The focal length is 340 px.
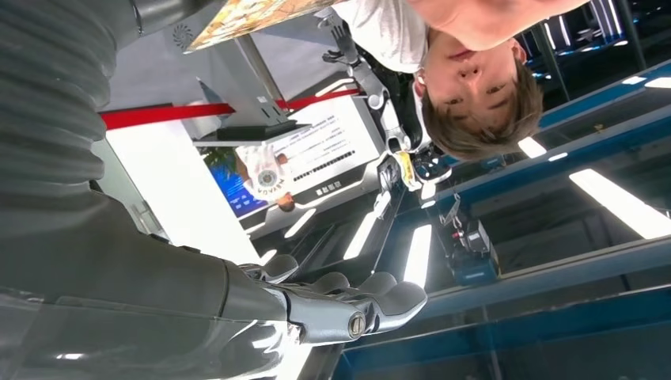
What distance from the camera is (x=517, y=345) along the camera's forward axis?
2180 millimetres

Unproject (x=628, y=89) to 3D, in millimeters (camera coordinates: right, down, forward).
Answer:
(3617, -1285, 4145)

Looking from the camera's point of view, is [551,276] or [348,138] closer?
[551,276]

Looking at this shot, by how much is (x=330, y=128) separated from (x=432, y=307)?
13.668ft

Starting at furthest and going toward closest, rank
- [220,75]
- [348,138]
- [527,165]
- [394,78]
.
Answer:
[348,138] > [527,165] > [394,78] > [220,75]

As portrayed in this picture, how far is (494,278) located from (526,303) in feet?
1.688

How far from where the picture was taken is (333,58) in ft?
6.400

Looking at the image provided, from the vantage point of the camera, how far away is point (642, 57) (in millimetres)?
4761

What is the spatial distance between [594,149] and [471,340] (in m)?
2.609

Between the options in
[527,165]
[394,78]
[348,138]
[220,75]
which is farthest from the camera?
[348,138]

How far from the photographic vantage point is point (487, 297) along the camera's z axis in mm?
2357

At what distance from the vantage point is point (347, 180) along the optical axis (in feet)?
20.707

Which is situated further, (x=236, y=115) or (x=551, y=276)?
(x=551, y=276)

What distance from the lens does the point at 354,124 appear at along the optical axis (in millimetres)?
6069

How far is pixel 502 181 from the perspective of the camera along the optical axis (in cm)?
391.6

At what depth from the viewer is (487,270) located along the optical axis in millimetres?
2111

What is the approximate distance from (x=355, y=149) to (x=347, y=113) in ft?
2.111

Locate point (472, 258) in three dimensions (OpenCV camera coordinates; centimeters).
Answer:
(89.4, 41.3, 219.3)

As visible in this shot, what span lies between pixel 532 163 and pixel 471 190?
70.8cm

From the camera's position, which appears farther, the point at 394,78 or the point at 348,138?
the point at 348,138

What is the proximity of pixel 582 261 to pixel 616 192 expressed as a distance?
80.9cm

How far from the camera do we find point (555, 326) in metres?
2.050

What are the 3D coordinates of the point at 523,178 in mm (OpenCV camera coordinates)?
(2145, -181, 3843)
